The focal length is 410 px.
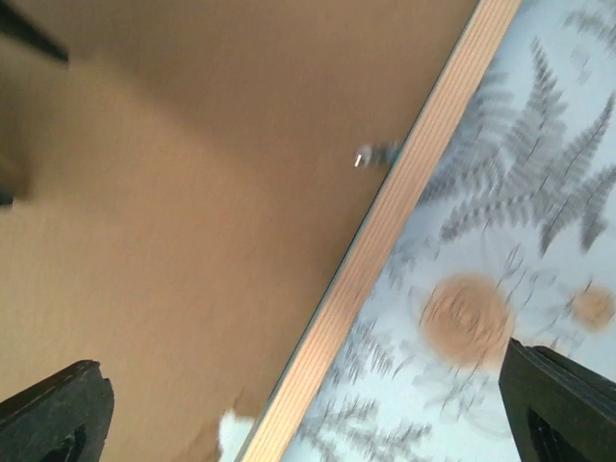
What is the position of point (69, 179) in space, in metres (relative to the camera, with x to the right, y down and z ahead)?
(-0.105, -0.023, 0.178)

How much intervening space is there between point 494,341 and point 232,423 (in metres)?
0.123

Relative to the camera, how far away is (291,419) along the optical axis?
17.2 centimetres

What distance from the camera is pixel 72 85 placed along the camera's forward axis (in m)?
0.180

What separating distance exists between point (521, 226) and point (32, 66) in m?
0.231

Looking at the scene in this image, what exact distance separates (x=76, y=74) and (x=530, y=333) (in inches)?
9.20

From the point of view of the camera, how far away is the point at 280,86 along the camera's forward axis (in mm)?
181

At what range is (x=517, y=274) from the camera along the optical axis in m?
0.188

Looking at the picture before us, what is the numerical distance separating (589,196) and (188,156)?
18.1 cm

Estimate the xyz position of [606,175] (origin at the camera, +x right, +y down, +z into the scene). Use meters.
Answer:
(0.135, -0.025, 0.189)

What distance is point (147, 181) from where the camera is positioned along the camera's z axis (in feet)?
0.589

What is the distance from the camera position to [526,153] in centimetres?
18.9

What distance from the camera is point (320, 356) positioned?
6.76 inches

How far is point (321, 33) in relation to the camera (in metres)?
0.182
